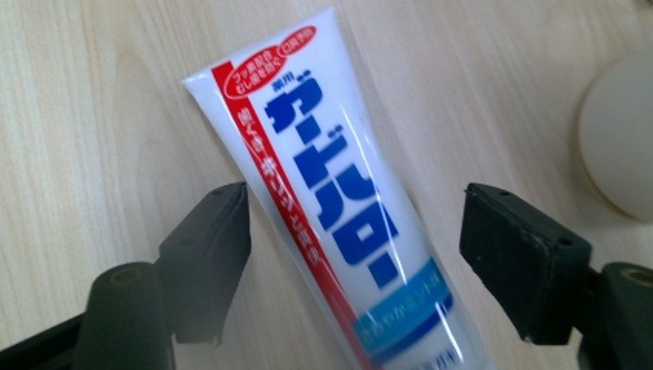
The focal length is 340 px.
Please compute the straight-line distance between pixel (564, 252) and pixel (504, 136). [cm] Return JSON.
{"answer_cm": 8.4}

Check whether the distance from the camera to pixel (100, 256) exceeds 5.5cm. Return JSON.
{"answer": true}

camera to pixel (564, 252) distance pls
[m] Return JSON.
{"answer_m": 0.064}

